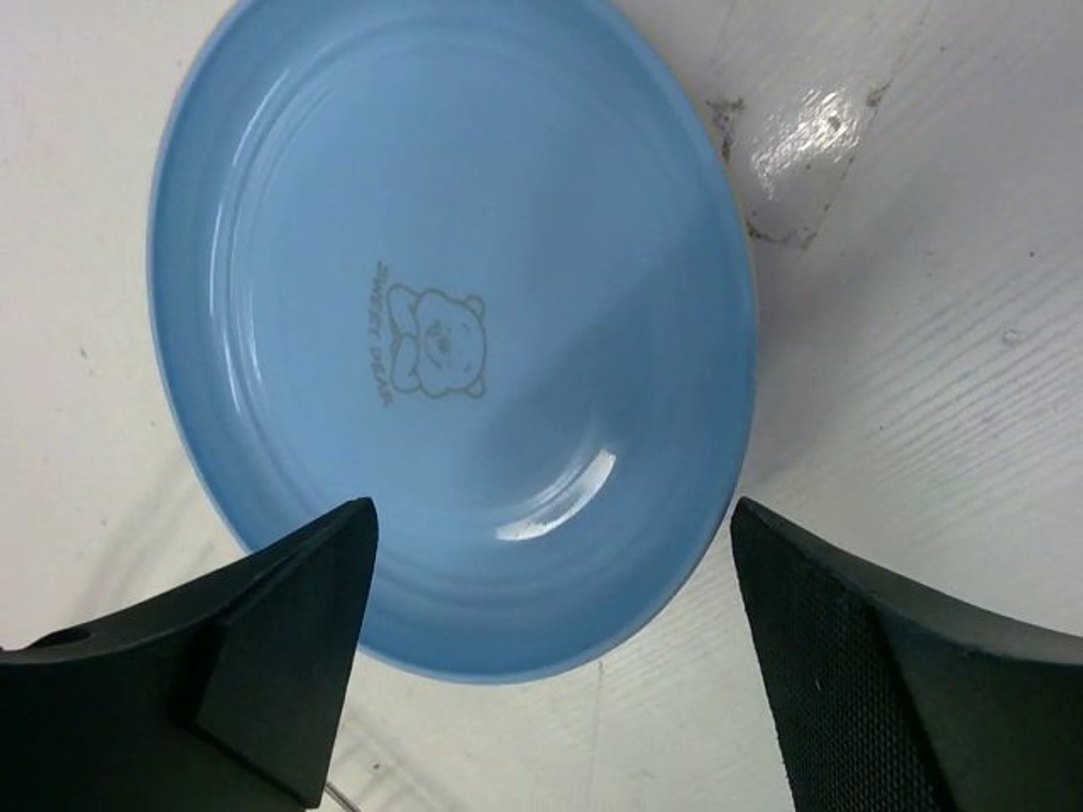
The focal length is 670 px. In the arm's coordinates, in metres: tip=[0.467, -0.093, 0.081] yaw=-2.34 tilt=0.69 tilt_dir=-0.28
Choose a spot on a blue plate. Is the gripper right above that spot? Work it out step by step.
Blue plate: pixel (449, 322)
Going straight down, the gripper lands at: (612, 434)
Error right in the image ≈ -0.053 m
Error up in the image ≈ 0.029 m
Image right, in the arm's axes = (cos(yaw), sin(yaw)) = (cos(-2.34), sin(-2.34)) = (-0.696, -0.718)
Image up, in the arm's axes = (-sin(yaw), cos(yaw)) = (0.718, -0.696)
Move = error right × image right + error up × image up = -0.053 × (-0.696, -0.718) + 0.029 × (0.718, -0.696) = (0.058, 0.018) m
Goal = tip + move = (0.467, -0.093) + (0.058, 0.018) = (0.525, -0.075) m
Length of the move = √(0.058² + 0.018²) = 0.061 m
Lined up (within 0.02 m)? 0.061 ≥ 0.02, so no
